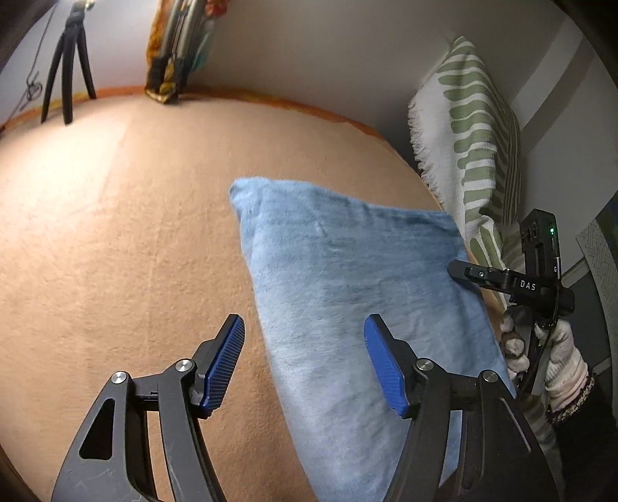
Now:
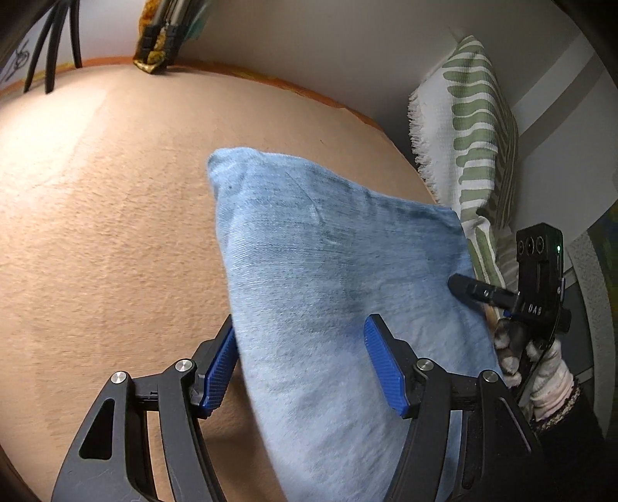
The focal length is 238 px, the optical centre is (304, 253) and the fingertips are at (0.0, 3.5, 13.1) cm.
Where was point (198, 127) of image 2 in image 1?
[215, 155]
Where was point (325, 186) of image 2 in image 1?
[327, 204]
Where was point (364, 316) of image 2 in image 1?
[365, 309]
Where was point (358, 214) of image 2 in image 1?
[357, 224]
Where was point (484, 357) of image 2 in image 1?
[485, 347]
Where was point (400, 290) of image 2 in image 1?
[397, 287]
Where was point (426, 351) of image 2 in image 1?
[423, 341]
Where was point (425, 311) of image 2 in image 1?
[421, 304]
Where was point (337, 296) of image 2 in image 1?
[340, 291]
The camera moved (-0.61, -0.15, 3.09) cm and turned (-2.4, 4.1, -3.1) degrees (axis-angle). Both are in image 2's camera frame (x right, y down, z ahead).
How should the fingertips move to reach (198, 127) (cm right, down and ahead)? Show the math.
In image 1: (215, 155)
Lens distortion: too large to triangulate
Estimated depth ≈ 18.2 cm
Right of the camera ≈ -9.8 cm
Down from the camera ≈ -11.7 cm
From the fingertips = (right, down, depth) - fingertips = (-9.8, -11.7, 18.2) - (0.0, 3.5, 13.1) = (-9.8, -15.2, 5.1) cm
Between the fingers? no
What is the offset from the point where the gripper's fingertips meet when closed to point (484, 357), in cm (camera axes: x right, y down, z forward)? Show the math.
In image 1: (485, 347)
Lens distortion: too large to triangulate
Estimated depth ≈ 16.0 cm
Right of the camera ≈ 17.0 cm
Down from the camera ≈ 9.8 cm
From the fingertips = (right, down, depth) - fingertips = (17.0, 9.8, 16.0) - (0.0, 3.5, 13.1) = (17.0, 6.3, 2.9) cm
Between the fingers? no
